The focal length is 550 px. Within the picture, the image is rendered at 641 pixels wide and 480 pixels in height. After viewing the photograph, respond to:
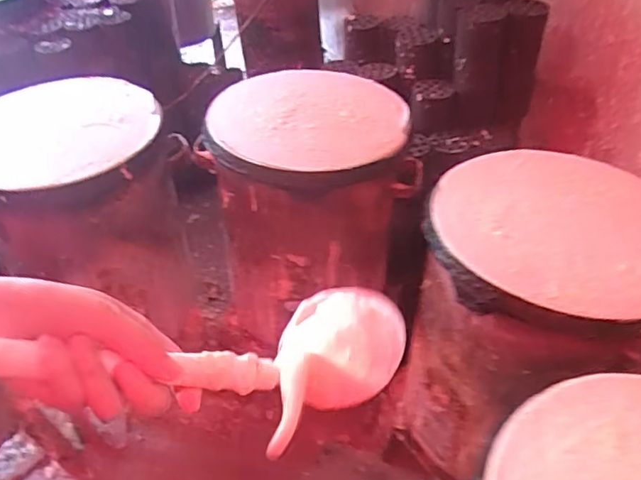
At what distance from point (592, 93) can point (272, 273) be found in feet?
3.240

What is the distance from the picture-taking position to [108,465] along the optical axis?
52.72 inches

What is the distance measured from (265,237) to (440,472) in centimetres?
71.9

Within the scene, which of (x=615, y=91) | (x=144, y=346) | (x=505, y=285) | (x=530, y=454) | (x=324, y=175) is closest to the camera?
(x=144, y=346)

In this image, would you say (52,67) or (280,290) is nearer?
(280,290)

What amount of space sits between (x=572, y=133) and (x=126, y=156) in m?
1.162

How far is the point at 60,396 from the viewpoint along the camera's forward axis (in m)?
0.308

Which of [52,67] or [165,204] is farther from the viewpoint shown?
[52,67]

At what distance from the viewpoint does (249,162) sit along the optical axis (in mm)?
916

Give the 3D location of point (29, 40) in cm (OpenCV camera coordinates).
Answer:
(-81.6, -55.8, 149.2)

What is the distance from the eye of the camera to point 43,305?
318mm

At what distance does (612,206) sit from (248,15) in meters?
1.431

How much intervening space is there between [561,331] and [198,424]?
101.0cm

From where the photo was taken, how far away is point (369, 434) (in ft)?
4.516

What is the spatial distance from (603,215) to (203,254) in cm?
129.9

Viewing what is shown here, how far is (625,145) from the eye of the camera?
135.9cm

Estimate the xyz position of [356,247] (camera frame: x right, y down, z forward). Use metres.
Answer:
(0.065, 0.013, 0.994)

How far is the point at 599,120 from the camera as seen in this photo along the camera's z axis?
141.1 centimetres

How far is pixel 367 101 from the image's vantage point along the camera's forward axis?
3.502 ft

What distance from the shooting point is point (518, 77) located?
4.093 ft

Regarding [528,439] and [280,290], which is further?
[280,290]

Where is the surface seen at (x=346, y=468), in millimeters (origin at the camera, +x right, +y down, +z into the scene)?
(62, 550, 1332)

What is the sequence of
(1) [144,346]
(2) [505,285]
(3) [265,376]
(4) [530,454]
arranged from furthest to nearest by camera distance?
(2) [505,285] > (4) [530,454] > (3) [265,376] > (1) [144,346]
